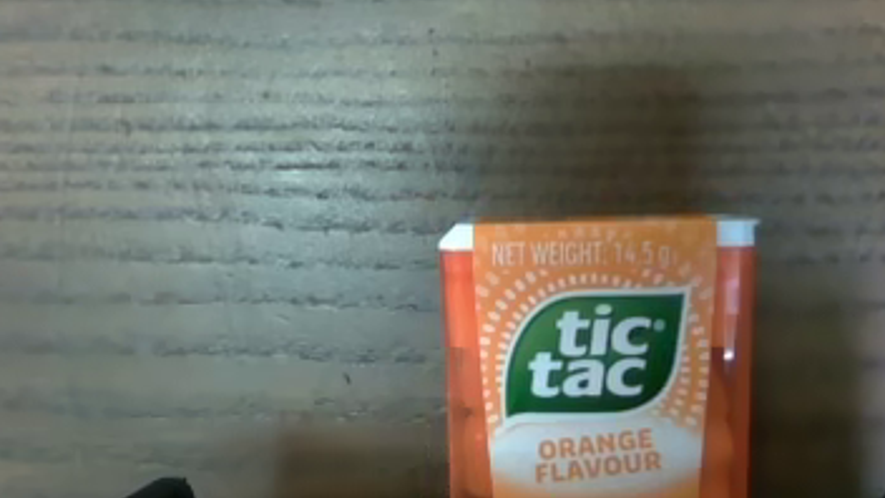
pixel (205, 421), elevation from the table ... 0 mm
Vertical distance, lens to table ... 108 mm
